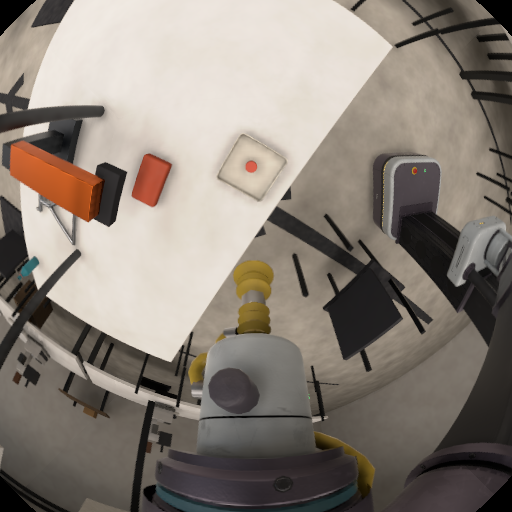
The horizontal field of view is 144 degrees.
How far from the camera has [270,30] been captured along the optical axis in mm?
260

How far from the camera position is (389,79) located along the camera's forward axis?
2.476ft

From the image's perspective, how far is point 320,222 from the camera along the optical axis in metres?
1.366

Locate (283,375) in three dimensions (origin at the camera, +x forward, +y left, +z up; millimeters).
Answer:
(56, -9, -38)

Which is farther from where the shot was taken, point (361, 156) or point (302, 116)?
point (361, 156)

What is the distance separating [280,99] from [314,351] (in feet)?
8.698

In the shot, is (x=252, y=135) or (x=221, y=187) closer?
(x=252, y=135)

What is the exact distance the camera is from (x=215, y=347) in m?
0.069

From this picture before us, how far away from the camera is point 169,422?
166.5cm

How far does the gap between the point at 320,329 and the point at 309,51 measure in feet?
7.494

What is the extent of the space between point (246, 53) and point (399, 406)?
20.780 feet

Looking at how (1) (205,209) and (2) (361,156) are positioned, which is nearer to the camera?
(1) (205,209)

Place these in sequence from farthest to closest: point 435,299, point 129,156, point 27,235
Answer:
1. point 435,299
2. point 27,235
3. point 129,156

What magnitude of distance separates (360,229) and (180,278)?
4.297 feet

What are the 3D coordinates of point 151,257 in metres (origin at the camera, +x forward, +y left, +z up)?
(0.613, 0.346, -0.005)

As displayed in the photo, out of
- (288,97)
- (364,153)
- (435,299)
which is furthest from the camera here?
(435,299)

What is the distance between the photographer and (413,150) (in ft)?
3.341

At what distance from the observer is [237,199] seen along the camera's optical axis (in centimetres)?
51.4

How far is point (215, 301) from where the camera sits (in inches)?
70.62

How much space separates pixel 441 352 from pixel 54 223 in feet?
20.696

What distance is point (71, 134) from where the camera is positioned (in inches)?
13.05

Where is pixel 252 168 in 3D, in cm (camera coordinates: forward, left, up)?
(44.5, 0.8, 20.4)

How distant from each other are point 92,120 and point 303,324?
221.2 centimetres
